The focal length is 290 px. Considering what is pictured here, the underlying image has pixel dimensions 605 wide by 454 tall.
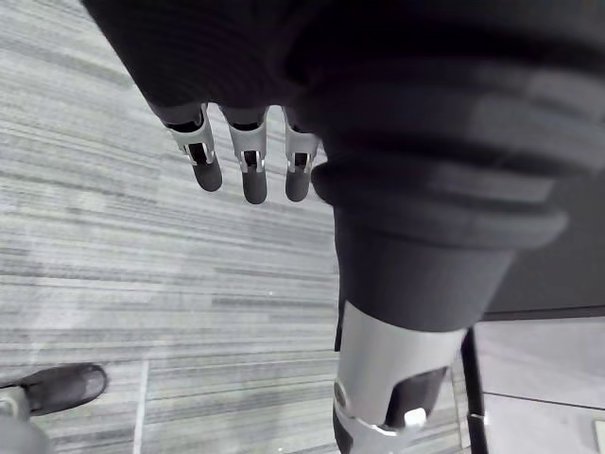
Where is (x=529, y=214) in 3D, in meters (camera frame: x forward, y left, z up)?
(0.048, -0.037, 0.004)

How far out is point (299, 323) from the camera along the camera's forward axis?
681mm

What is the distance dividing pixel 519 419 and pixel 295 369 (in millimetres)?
706

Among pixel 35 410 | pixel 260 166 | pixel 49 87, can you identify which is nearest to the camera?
pixel 260 166

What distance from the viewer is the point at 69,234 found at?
1.662 ft

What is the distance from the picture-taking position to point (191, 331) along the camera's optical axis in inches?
22.27

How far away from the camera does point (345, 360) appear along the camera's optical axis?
6.5 cm

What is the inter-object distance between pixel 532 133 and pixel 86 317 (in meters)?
0.635

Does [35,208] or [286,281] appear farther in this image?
[286,281]

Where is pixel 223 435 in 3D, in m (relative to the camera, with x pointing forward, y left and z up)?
(0.552, 0.166, -0.386)

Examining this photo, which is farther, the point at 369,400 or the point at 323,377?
the point at 323,377

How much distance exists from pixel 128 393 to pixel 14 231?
33.6 centimetres

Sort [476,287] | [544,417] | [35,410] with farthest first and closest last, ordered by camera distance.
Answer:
[544,417] > [35,410] > [476,287]

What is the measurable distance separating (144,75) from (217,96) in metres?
0.018

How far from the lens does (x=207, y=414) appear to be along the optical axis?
1.796 feet

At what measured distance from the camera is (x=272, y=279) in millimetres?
674

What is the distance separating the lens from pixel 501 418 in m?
0.861

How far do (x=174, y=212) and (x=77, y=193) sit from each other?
164mm

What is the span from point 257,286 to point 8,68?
2.074ft

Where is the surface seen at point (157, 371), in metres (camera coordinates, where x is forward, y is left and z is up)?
(0.525, 0.280, -0.248)

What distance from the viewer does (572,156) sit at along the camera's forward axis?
4.5 centimetres

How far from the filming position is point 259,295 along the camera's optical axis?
2.128ft
